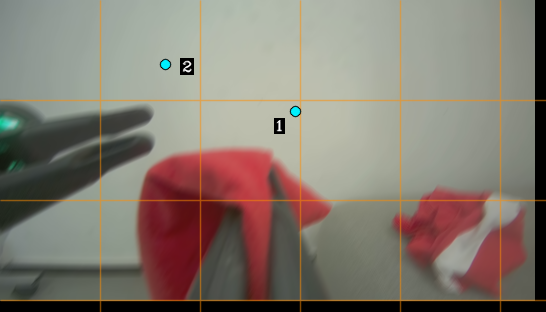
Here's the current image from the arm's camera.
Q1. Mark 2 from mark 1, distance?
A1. Straight line: 35.8 centimeters.

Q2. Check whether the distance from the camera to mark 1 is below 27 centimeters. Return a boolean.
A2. false

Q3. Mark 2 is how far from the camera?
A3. It's 52.5 centimeters away.

